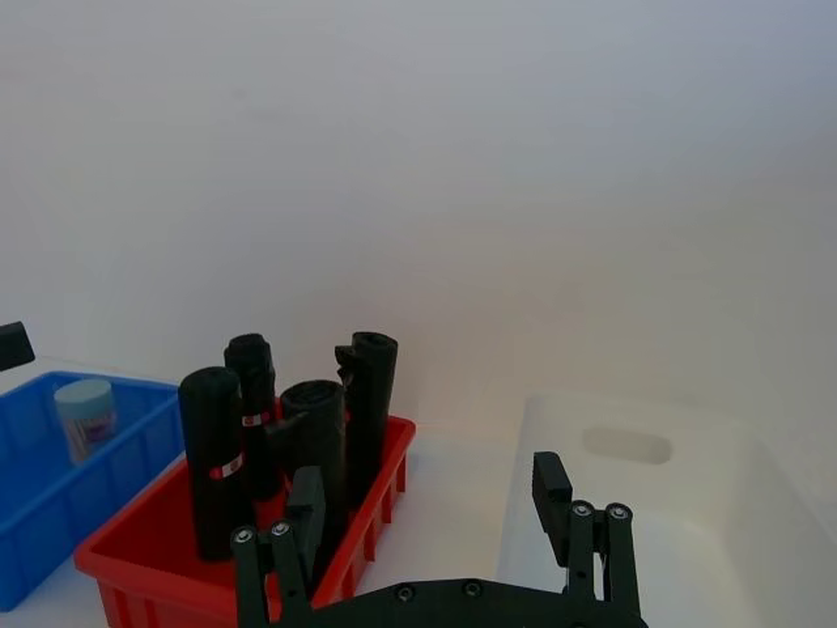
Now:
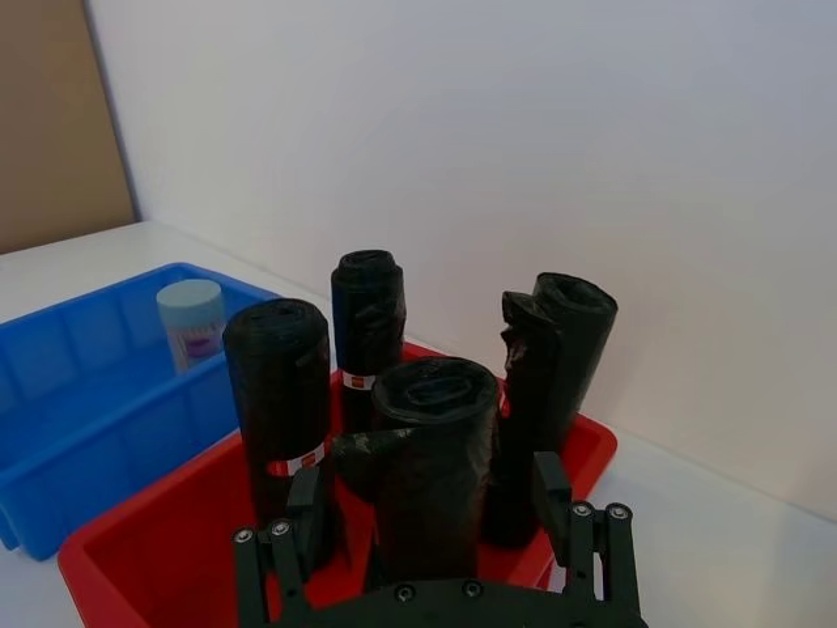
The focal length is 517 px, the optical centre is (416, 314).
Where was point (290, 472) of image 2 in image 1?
[225, 475]
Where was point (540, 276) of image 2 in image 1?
[354, 334]
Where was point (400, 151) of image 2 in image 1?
[241, 264]
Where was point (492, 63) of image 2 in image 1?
[302, 207]
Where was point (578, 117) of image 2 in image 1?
[361, 238]
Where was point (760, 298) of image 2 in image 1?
[476, 332]
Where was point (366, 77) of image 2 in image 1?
[209, 215]
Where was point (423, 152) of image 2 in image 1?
[259, 264]
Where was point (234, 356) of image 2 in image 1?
[184, 402]
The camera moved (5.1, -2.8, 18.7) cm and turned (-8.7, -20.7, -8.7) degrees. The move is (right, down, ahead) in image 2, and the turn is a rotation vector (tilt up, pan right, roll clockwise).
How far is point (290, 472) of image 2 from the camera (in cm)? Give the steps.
In image 1: (225, 475)
Lens distortion: small
Corrected for the turn = (225, 475) rotated by (8.7, 20.7, 8.7) degrees = (408, 370)
Shift in x = 408 − 290 = 118 px
Pixels from centre = 408 − 416 = -8 px
Depth = (focal length × move right − pixels from centre × move ahead) ÷ shift = (517 × 5.1 − (-8) × 18.7) ÷ 118 = (2636.7 − (-149.6)) ÷ 118 = 2786.3 ÷ 118 = 23.6 cm
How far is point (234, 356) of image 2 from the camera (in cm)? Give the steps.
In image 1: (184, 402)
Lens distortion: small
Corrected for the turn = (184, 402) rotated by (8.7, 20.7, 8.7) degrees = (382, 299)
Shift in x = 382 − 234 = 148 px
Pixels from centre = 382 − 416 = -34 px
Depth = (focal length × move right − pixels from centre × move ahead) ÷ shift = (517 × 5.1 − (-34) × 18.7) ÷ 148 = (2636.7 − (-635.8)) ÷ 148 = 3272.5 ÷ 148 = 22.1 cm
